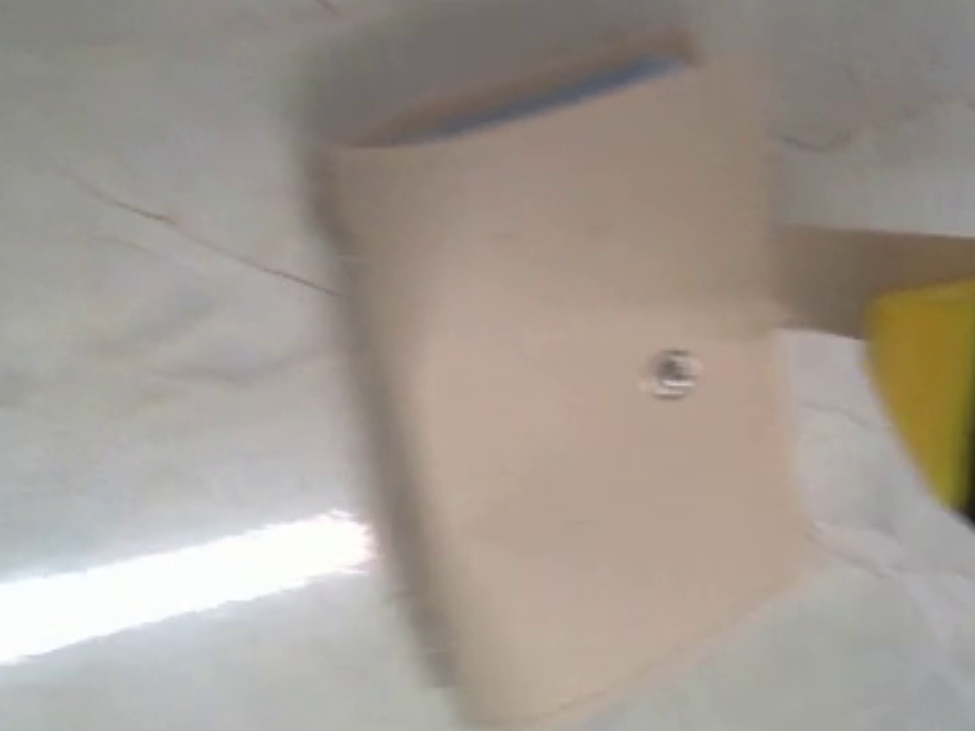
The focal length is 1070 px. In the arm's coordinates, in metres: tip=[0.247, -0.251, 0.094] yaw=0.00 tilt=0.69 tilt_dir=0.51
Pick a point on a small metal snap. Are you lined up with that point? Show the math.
Small metal snap: at (674, 368)
Spot straight below the gripper: (157, 442)
Gap right in the picture: about 0.083 m
Gap up in the picture: about 0.003 m
Picture right, in the arm's axes = (cos(yaw), sin(yaw)) = (cos(0.00), sin(0.00)) = (1.000, 0.000)
Picture up, in the arm's axes = (-sin(yaw), cos(yaw)) = (0.000, 1.000)
Move = gap right * picture right + gap up * picture up = 0.083 * (1.000, 0.000) + 0.003 * (0.000, 1.000) = (0.083, 0.003) m
New position = tip + move = (0.247, -0.251) + (0.083, 0.003) = (0.330, -0.248) m
Distance to move = sqrt(0.083^2 + 0.003^2) = 0.083 m
Lined up (within 0.02 m)? 0.083 >= 0.02, so no
